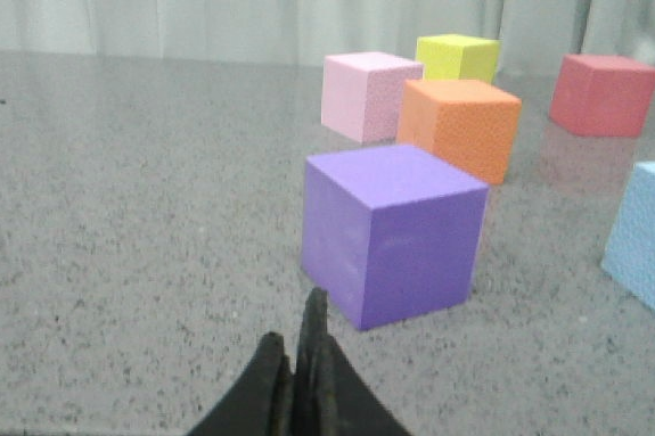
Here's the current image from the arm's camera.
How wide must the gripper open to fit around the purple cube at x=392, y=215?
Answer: 0.081 meters.
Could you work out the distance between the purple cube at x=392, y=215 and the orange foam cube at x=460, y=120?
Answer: 0.176 meters.
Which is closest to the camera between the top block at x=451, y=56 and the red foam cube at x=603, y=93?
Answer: The red foam cube.
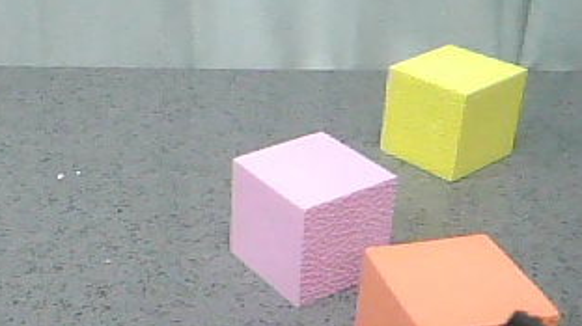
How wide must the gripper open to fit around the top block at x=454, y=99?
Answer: 0.083 meters.
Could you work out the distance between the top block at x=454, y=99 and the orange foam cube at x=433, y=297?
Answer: 0.214 meters.
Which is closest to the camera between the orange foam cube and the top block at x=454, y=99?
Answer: The orange foam cube.
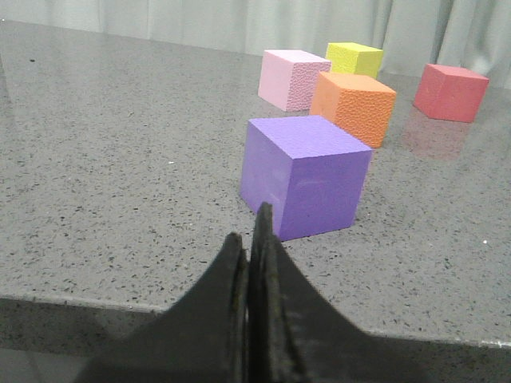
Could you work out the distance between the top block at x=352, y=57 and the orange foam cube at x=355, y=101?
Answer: 0.235 meters.
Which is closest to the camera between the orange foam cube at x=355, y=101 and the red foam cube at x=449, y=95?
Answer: The orange foam cube.
